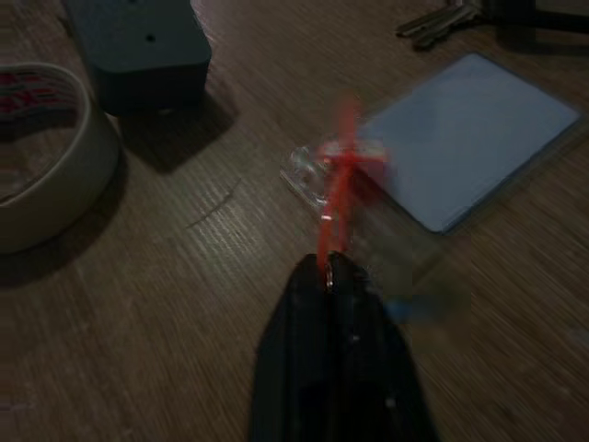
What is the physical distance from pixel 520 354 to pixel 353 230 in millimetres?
64

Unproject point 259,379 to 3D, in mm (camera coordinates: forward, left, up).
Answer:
(73, 8, -31)

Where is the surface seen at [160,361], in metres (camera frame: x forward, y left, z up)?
(0.115, 0.044, -0.043)

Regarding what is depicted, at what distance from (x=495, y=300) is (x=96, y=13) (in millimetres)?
179

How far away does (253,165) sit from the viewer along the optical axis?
14.8cm

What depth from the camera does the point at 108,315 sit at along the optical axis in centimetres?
12.2

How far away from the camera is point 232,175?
14.6cm

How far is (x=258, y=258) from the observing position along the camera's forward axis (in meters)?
0.13

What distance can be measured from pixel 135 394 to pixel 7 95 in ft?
0.47

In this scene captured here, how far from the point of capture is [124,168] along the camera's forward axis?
15.2 cm

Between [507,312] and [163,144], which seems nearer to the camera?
[507,312]

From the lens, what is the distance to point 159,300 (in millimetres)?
124

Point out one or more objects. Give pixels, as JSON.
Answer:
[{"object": "thin orange-red tag", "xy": [339, 197]}]

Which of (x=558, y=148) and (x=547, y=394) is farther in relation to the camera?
(x=558, y=148)

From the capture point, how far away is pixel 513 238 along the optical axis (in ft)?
0.42

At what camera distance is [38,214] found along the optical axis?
0.13 meters

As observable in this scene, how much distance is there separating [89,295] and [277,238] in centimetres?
6.8
